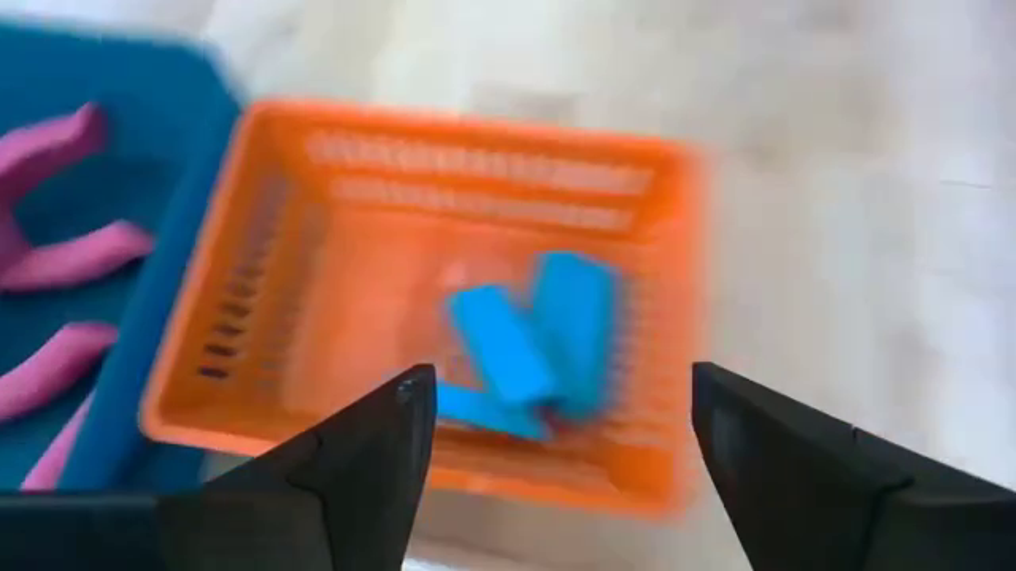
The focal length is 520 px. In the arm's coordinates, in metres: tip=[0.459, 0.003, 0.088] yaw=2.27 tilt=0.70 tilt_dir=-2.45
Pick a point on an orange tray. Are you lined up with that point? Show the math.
Orange tray: at (386, 208)
Where the gripper would land if lowered vertically: (541, 419)
Gap right in the image ≈ -0.063 m
Gap up in the image ≈ 0.087 m
Image right, in the arm's axes = (cos(yaw), sin(yaw)) = (cos(2.27), sin(2.27)) = (-0.644, 0.765)
Image up, in the arm's axes = (-sin(yaw), cos(yaw)) = (-0.765, -0.644)
Move = gap right × image right + gap up × image up = -0.063 × (-0.644, 0.765) + 0.087 × (-0.765, -0.644) = (-0.026, -0.104) m
New position = tip + move = (0.459, 0.003) + (-0.026, -0.104) = (0.433, -0.101) m
Length of the move = √((-0.026)² + (-0.104)²) = 0.107 m
Lined up (within 0.02 m)? 0.107 ≥ 0.02, so no
